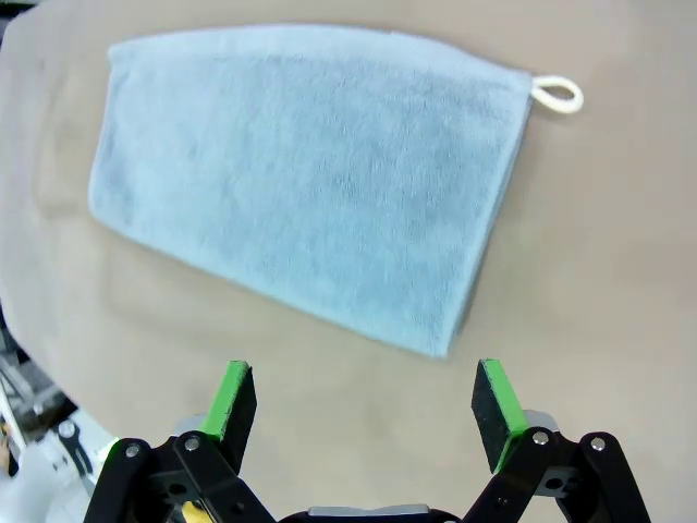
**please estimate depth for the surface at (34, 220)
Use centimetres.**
42.5

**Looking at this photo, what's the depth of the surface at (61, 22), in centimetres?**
32.4

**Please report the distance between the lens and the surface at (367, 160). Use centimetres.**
22.9

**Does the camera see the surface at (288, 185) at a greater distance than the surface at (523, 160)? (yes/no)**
yes

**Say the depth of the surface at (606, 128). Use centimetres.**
17.4

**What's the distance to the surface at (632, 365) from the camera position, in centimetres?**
19.4

